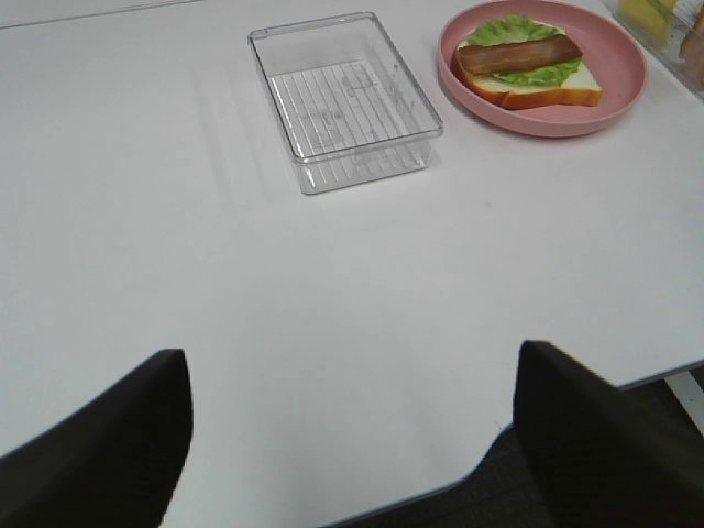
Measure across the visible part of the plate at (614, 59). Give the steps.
Actual size ~ 20.4 cm
Edge pixels: (439, 68), (646, 68)
Size in pixels = 646 - 439 = 207 px
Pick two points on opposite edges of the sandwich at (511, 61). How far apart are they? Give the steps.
Actual size ~ 13.0 cm
Edge pixels: (453, 64), (582, 58)
Size in pixels = sqrt((582 - 453)**2 + (64 - 58)**2) = 129 px
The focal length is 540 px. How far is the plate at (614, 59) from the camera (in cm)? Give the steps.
Depth = focal length * actual size / size in pixels = 540 * 20.4 / 207 = 53.2 cm
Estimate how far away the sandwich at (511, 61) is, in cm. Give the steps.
Depth = focal length * actual size / size in pixels = 540 * 13.0 / 129 = 54.4 cm
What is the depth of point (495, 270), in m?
0.432
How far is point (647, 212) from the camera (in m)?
0.471
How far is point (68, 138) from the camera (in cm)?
51.1
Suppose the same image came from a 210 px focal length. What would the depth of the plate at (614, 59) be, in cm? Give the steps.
Depth = focal length * actual size / size in pixels = 210 * 20.4 / 207 = 20.7 cm
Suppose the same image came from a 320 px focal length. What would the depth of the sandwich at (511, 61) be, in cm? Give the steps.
Depth = focal length * actual size / size in pixels = 320 * 13.0 / 129 = 32.2 cm
